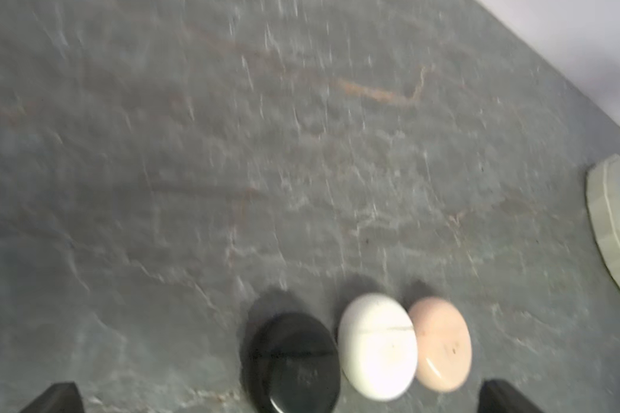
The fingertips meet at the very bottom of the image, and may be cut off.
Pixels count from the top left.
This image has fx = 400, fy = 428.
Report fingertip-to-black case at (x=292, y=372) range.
8.7 centimeters
